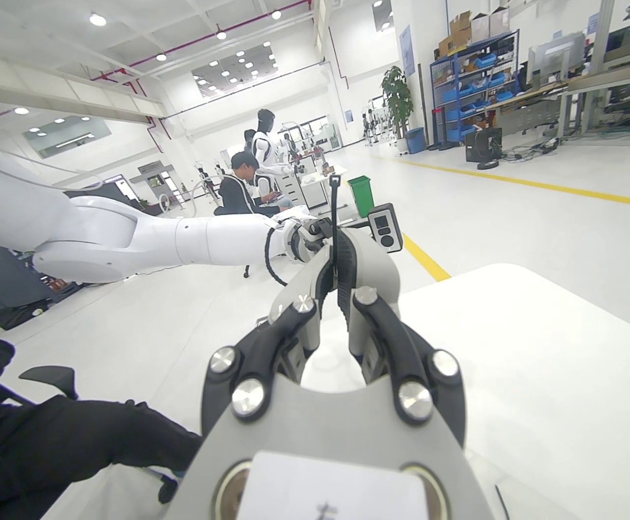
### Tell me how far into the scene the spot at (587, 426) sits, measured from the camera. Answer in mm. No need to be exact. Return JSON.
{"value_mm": 248}

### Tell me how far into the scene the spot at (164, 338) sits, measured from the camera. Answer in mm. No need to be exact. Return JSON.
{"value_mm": 1829}

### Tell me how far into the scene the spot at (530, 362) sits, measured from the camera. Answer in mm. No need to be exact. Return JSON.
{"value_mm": 322}

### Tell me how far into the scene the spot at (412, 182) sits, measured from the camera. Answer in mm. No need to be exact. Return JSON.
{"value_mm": 3386}

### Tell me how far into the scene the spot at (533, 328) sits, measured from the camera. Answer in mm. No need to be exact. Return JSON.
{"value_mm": 363}

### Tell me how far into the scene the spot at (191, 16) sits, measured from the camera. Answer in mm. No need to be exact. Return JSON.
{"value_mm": 4050}

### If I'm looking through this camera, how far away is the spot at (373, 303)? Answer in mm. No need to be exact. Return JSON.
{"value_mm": 83}

